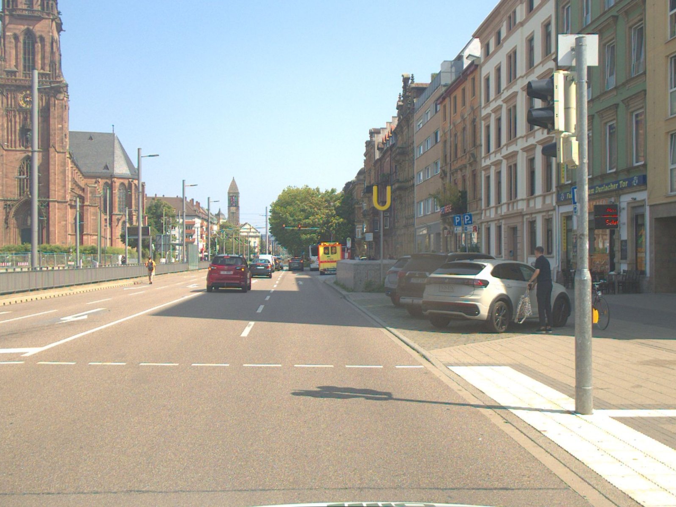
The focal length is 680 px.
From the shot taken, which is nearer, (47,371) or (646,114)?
(47,371)

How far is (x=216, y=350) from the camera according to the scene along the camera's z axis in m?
10.9

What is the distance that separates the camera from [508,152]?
42.3 metres

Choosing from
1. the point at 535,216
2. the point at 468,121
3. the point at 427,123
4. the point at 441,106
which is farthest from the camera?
the point at 427,123

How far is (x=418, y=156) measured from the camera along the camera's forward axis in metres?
75.0

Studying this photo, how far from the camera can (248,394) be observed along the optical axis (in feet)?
24.3

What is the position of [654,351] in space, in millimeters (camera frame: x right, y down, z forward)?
(5292, 1558, 11359)

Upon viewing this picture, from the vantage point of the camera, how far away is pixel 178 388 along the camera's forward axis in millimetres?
7639

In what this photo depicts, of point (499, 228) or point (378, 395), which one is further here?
point (499, 228)

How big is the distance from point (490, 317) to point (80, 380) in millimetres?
8555

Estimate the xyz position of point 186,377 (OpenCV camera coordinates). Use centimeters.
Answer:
(-186, 145, 841)

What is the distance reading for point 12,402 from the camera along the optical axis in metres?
6.76

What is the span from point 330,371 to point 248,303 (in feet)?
44.0

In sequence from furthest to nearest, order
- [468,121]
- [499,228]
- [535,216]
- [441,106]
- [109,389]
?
[441,106] > [468,121] > [499,228] > [535,216] > [109,389]

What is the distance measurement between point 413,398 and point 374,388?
2.44 ft

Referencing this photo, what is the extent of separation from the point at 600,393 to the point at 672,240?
2105 cm

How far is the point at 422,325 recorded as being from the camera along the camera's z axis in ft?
50.0

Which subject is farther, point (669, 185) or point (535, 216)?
point (535, 216)

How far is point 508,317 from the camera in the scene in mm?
14401

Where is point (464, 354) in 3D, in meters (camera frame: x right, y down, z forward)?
(2.00, 1.51, 10.75)

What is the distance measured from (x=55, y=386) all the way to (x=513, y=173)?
38.1 m

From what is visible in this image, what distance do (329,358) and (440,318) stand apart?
217 inches

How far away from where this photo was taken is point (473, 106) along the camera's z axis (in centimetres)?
5124
